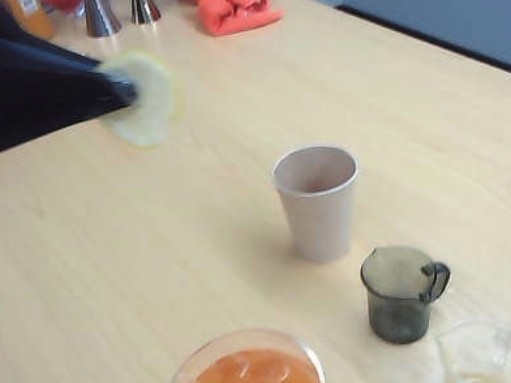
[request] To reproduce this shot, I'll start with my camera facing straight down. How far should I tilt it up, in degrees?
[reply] 52
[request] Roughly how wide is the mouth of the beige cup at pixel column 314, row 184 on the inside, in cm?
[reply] 6.6
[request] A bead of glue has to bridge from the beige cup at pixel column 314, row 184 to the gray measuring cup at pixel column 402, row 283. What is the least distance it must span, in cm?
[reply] 5.1
